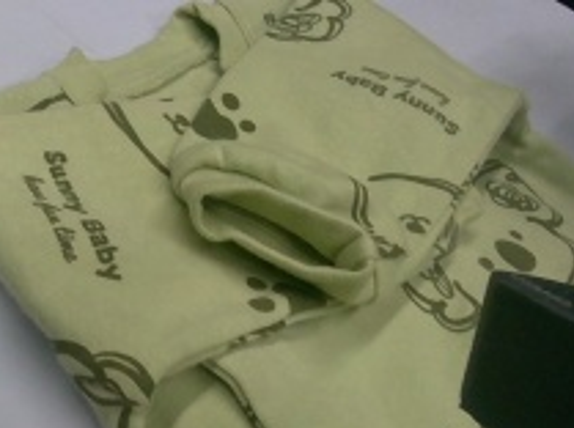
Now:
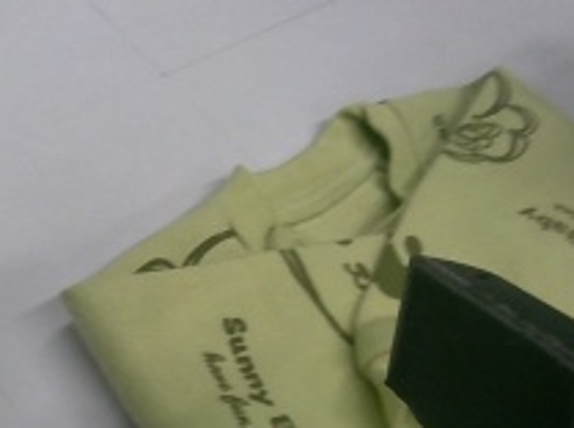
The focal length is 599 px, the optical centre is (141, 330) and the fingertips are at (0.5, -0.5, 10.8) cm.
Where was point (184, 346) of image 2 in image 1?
[4, 168]
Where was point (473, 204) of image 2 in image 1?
[289, 70]
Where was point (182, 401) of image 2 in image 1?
out of view
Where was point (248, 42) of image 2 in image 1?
out of view
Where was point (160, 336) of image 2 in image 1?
out of view
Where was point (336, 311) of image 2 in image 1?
[155, 149]
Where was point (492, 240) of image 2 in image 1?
[305, 95]
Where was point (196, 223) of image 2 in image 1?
[30, 90]
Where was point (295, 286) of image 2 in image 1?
[116, 130]
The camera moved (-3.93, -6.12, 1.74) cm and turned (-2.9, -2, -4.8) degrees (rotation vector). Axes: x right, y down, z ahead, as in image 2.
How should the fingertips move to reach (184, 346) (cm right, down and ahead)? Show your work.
In image 1: (4, 168)
Lens distortion: small
With the camera's turn undone = (4, 168) rotated by (2.9, 2, 4.8) degrees = (39, 126)
Parallax in y = 126 - 346 = -220 px
Pixels from centre = 126 - 330 = -204 px
Depth = (focal length × move down - pixels from centre × move ahead) / parallax = (599 × (-6.12) - (-204) × 1.74) / (-220) = (-3665.88 - (-354.96)) / (-220) = -3310.92 / (-220) = 15.0 cm
Right of the camera = (x - centre x) × depth / focal length = (184 - 141) × 15.0 / 599 = 1.1 cm
Down from the camera = (y - centre y) × depth / focal length = (346 - 330) × 15.0 / 599 = 0.4 cm
From the fingertips = (right, down, depth) - fingertips = (1.1, 0.4, 15.0) - (0.5, -0.5, 10.8) = (0.6, 0.9, 4.2) cm
Is that point where the fingertips would close? no
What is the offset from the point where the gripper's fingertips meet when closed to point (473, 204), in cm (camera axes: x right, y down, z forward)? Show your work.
In image 1: (289, 70)
Lens distortion: small
With the camera's turn undone = (289, 70) rotated by (2.9, 2, 4.8) degrees = (338, 45)
Parallax in y = 45 - 204 = -159 px
Pixels from centre = 45 - 330 = -285 px
Depth = (focal length × move down - pixels from centre × move ahead) / parallax = (599 × (-6.12) - (-285) × 1.74) / (-159) = (-3665.88 - (-495.9)) / (-159) = -3169.98 / (-159) = 19.9 cm
Right of the camera ≈ 11.2 cm
Down from the camera ≈ -4.2 cm
From the fingertips = (right, down, depth) - fingertips = (11.2, -4.2, 19.9) - (0.5, -0.5, 10.8) = (10.7, -3.7, 9.1) cm
Is that point where the fingertips would close? no
